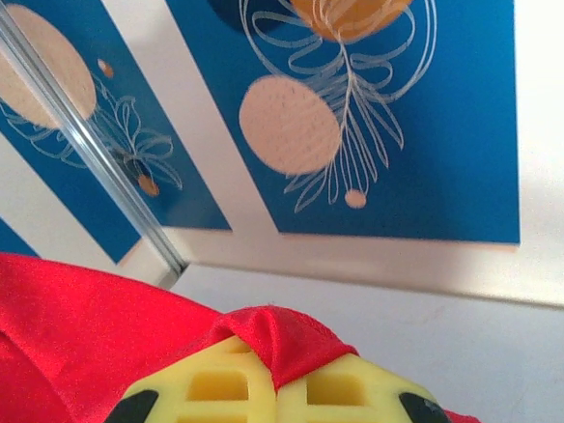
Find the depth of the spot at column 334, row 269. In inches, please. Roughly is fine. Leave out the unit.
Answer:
30
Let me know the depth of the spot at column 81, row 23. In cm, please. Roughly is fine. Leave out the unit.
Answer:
63
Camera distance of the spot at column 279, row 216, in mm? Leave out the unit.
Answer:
738
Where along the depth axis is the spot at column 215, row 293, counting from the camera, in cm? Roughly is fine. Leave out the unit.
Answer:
90
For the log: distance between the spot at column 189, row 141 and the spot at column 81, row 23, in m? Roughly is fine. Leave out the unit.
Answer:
0.26
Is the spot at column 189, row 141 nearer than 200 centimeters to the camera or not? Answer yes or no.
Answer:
Yes
